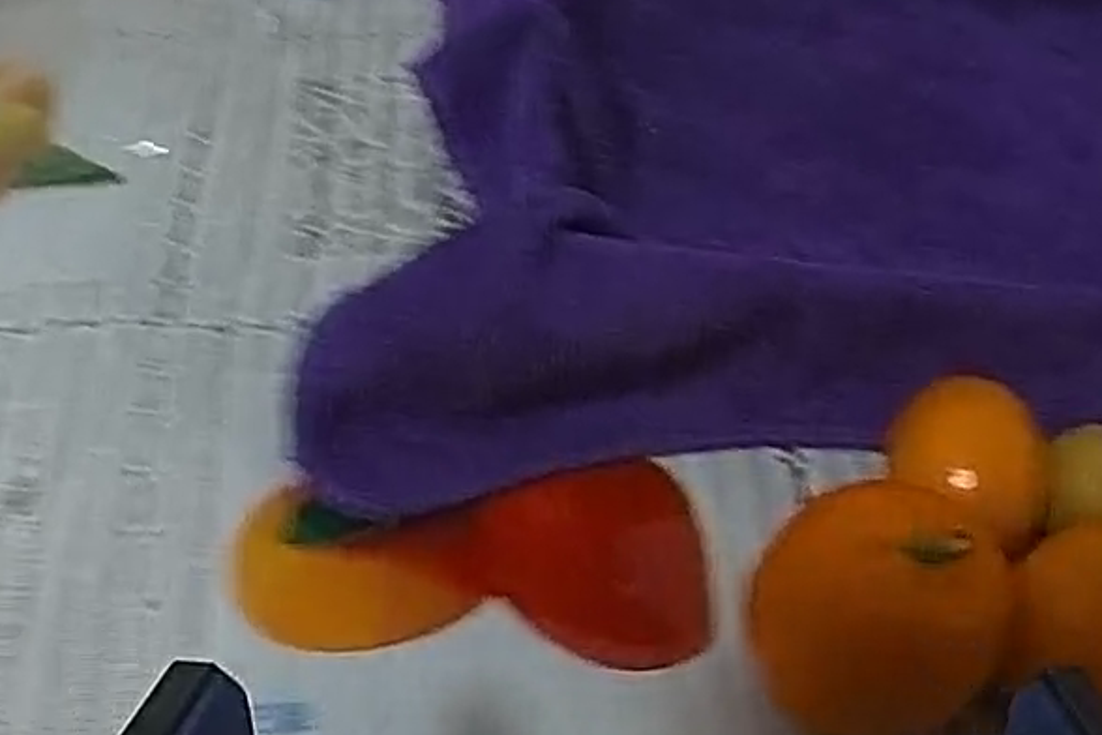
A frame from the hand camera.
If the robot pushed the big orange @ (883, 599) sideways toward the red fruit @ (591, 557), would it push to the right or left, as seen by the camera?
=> left
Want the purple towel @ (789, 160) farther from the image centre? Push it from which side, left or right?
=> left
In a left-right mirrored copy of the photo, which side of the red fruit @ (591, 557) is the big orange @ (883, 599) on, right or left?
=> left
